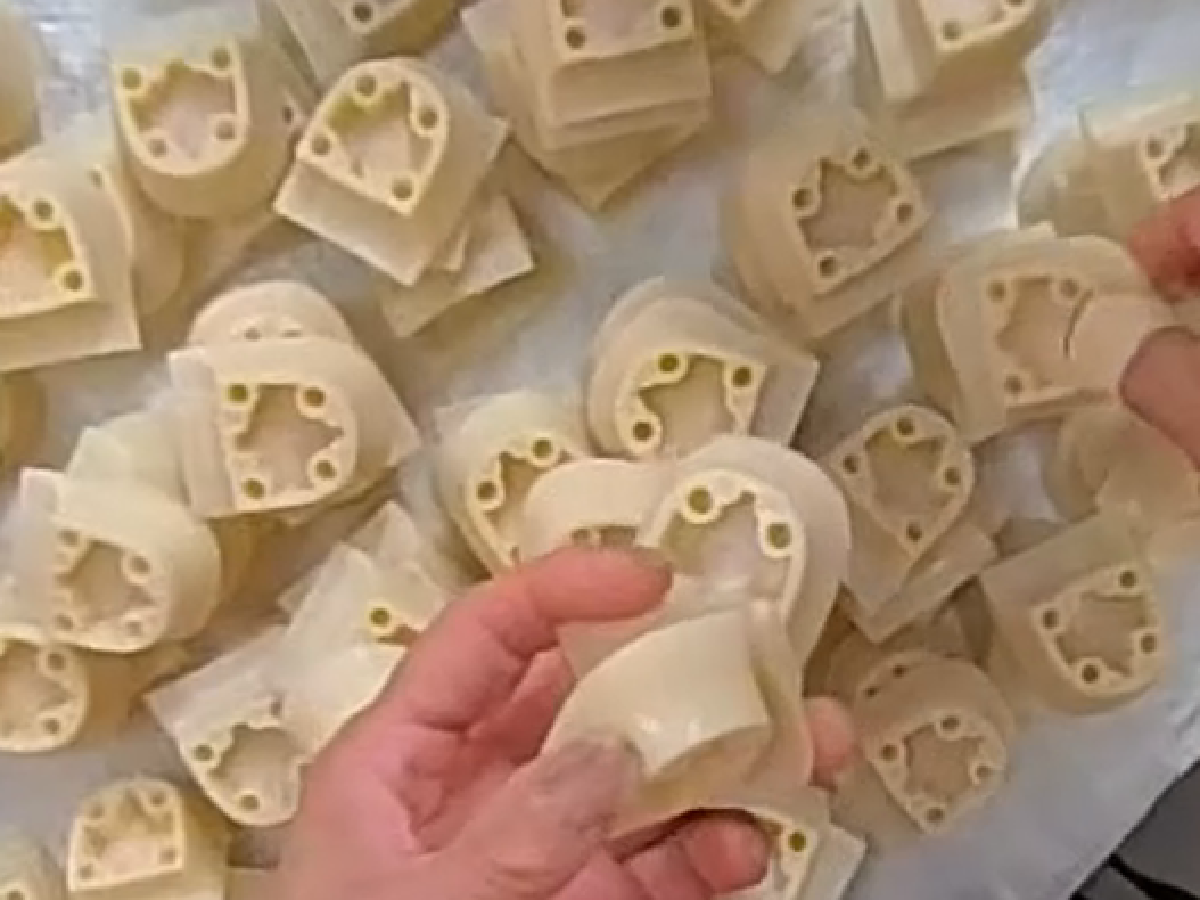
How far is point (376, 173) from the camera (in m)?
0.396
